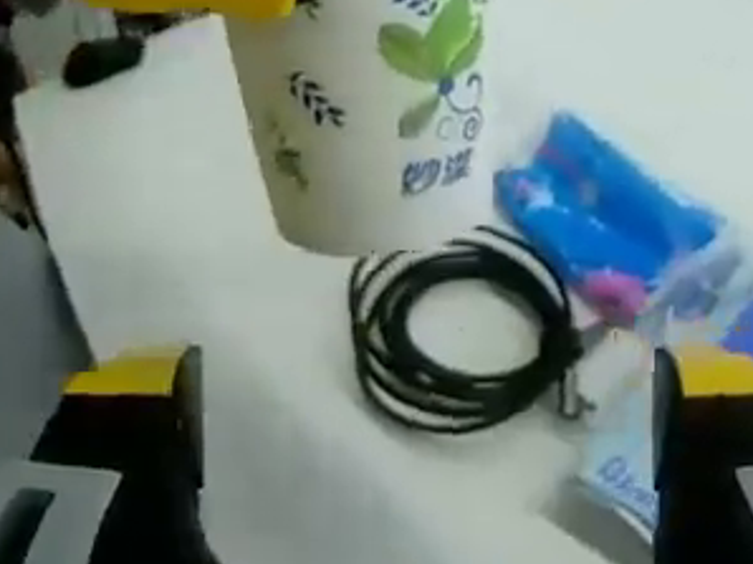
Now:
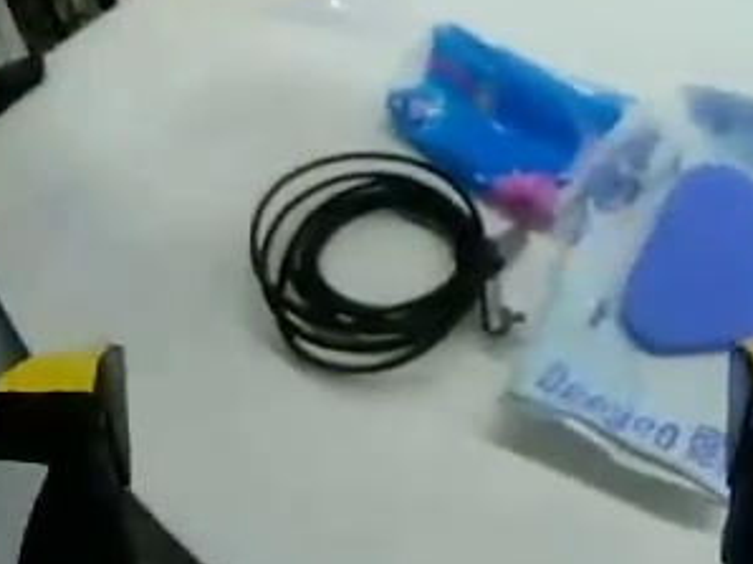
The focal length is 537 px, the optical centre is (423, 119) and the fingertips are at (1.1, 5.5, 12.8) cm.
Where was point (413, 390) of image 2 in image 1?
[481, 458]
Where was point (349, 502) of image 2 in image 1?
[400, 549]
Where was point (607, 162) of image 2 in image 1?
[691, 276]
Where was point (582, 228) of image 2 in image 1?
[659, 332]
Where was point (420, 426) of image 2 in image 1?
[484, 493]
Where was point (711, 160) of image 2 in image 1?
out of view
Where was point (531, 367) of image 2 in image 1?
[595, 455]
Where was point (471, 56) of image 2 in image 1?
[582, 148]
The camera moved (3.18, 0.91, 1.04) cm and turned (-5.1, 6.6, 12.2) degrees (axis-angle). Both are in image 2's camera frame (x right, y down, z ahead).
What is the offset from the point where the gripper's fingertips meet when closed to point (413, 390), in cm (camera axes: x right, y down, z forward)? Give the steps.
In image 1: (481, 458)
Lens distortion: too large to triangulate
Depth by eye: about 19.4 cm
Right of the camera: about -0.4 cm
Down from the camera: about 10.8 cm
Offset = (right, down, depth) - fingertips = (-0.4, 10.8, 19.4) - (1.1, 5.5, 12.8) = (-1.5, 5.3, 6.6) cm
Would closing now pinch that exact spot? no
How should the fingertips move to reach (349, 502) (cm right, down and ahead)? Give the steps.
In image 1: (400, 549)
Lens distortion: too large to triangulate
Depth by eye: about 15.8 cm
Right of the camera: about -2.7 cm
Down from the camera: about 14.0 cm
Offset = (right, down, depth) - fingertips = (-2.7, 14.0, 15.8) - (1.1, 5.5, 12.8) = (-3.8, 8.5, 3.0) cm
Would closing now pinch that exact spot? no
